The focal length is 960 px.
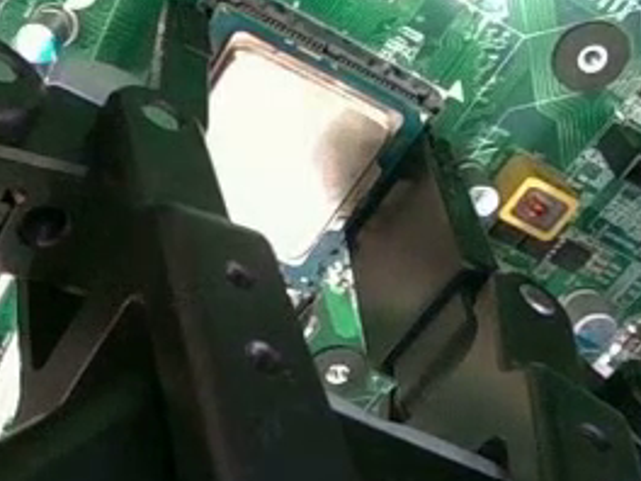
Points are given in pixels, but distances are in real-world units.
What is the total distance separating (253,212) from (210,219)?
0.063m

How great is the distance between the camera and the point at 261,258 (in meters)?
0.094

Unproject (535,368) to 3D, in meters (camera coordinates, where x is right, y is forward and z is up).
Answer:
(0.023, 0.109, -0.014)

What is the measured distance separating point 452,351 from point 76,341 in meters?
0.050

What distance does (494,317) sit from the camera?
121mm

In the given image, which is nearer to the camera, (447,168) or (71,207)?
(71,207)

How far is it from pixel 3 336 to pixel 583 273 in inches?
4.24

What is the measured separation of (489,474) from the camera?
97mm

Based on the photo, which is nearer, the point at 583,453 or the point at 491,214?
the point at 583,453

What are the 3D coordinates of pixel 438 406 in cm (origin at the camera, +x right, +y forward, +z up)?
(1.4, 12.2, -2.0)

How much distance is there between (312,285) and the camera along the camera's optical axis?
17.6 centimetres

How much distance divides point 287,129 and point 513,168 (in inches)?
1.57

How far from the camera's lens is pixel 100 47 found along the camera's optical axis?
148 mm

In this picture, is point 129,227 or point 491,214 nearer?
point 129,227

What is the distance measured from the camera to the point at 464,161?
0.545ft

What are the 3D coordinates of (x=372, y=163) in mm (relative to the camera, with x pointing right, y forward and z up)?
(8, 156, 12)

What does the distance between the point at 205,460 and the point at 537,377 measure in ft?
0.155

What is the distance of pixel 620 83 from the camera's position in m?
0.161

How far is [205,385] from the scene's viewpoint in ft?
0.248

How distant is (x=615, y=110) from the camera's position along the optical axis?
163mm

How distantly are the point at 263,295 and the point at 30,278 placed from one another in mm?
35
